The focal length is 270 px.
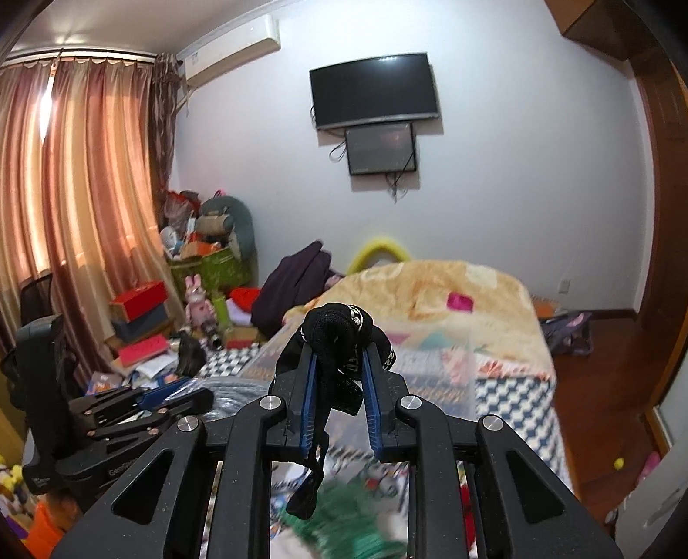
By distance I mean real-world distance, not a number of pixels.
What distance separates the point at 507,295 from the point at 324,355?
825 mm

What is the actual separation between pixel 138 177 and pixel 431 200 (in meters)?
2.01

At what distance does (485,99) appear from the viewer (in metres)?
1.15

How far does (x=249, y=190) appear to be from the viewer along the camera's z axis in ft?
5.81

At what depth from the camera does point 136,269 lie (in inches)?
56.96

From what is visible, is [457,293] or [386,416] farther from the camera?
[457,293]

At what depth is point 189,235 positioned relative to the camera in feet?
5.38

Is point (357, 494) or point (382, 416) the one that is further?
point (357, 494)

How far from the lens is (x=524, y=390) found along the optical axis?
0.892ft

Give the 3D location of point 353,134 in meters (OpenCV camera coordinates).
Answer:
(0.058, -0.834, 1.389)

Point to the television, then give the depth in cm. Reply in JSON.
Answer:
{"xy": [375, 89], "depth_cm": 125.2}

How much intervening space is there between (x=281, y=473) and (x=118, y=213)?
76.15 inches

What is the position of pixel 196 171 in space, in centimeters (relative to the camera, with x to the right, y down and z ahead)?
(-119.2, -88.9, 183.4)

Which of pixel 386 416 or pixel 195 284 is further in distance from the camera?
pixel 195 284

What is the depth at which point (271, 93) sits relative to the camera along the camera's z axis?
4.830 feet

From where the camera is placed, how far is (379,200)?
5.123 feet

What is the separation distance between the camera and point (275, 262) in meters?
1.91

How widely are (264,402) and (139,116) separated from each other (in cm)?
239.6
